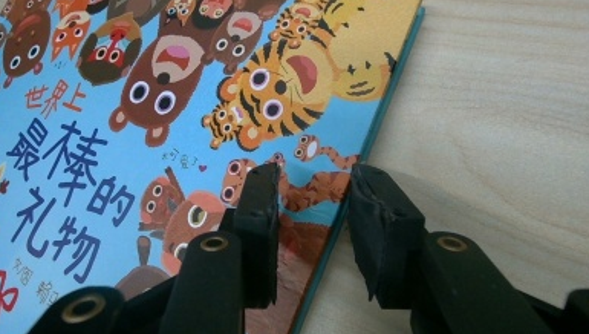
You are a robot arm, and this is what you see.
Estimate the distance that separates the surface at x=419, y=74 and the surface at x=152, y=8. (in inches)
around 5.7 inches
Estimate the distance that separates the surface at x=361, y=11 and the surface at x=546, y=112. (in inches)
around 3.0 inches
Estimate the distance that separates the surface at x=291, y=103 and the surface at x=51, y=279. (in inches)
around 6.0 inches
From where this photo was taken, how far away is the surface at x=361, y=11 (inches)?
around 5.3 inches
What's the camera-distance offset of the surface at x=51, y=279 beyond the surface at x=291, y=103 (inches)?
around 1.1 inches
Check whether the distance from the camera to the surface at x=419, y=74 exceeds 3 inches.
yes
